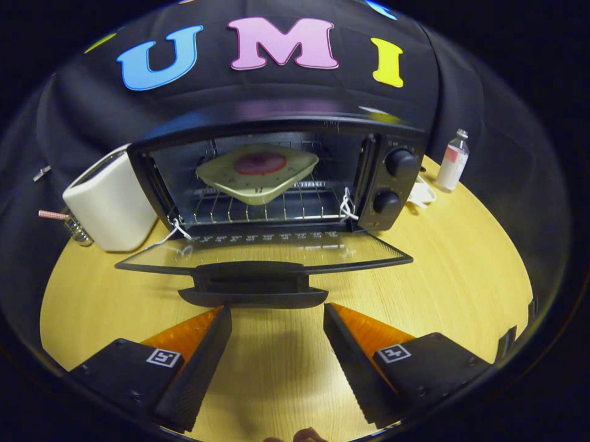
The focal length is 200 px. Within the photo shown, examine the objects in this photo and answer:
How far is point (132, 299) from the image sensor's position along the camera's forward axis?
20.3cm

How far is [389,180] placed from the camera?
0.705ft

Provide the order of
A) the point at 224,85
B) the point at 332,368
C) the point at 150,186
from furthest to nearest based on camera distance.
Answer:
the point at 224,85
the point at 150,186
the point at 332,368

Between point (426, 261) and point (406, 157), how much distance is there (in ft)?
0.61

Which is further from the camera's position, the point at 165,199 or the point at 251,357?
the point at 165,199

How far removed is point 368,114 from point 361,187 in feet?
0.33

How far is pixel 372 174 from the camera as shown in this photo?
0.686 ft

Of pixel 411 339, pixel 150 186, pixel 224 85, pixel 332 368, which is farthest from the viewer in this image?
pixel 224 85

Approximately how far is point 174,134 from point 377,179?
21.9cm

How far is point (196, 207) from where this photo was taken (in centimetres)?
30.5

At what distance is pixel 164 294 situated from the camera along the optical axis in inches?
8.54

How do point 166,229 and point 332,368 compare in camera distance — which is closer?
point 332,368

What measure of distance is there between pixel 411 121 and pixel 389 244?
78.8 centimetres

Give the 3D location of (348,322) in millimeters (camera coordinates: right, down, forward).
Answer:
(36, 73, 110)

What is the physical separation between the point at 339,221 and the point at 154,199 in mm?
249

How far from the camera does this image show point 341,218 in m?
0.28

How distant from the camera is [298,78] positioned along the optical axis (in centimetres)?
50.1

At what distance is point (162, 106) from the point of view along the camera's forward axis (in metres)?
0.45

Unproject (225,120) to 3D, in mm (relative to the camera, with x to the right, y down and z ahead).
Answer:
(-62, -110, 159)

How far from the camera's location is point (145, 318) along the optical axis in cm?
18.5

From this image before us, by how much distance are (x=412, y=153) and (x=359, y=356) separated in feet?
0.73

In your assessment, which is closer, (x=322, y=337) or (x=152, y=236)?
(x=322, y=337)

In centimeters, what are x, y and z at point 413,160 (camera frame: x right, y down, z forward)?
(13.2, -7.7, 18.5)
